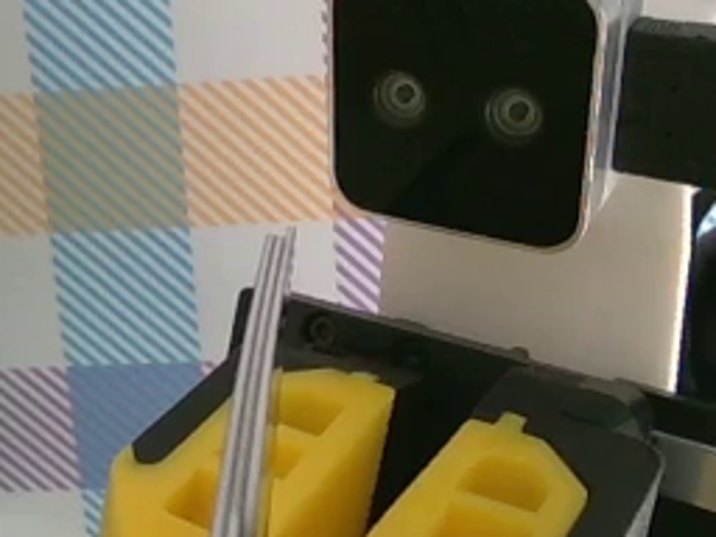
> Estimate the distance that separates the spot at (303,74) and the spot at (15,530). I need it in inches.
14.3 inches
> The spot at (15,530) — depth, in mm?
731 millimeters
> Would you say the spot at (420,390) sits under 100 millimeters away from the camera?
no
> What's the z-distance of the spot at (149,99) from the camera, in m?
0.650 meters
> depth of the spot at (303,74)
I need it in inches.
25.5 inches
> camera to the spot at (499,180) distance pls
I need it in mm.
166 millimeters
